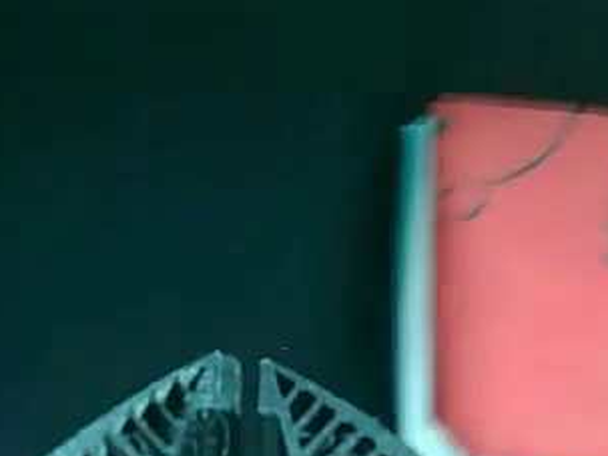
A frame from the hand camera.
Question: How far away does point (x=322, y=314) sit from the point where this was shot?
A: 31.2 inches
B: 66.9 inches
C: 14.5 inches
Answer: C

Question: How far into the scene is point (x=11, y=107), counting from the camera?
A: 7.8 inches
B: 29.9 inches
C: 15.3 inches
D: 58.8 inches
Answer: C

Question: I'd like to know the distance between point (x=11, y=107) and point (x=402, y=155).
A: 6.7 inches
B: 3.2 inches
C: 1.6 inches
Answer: A

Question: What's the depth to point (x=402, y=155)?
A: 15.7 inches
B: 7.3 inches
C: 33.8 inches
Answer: A

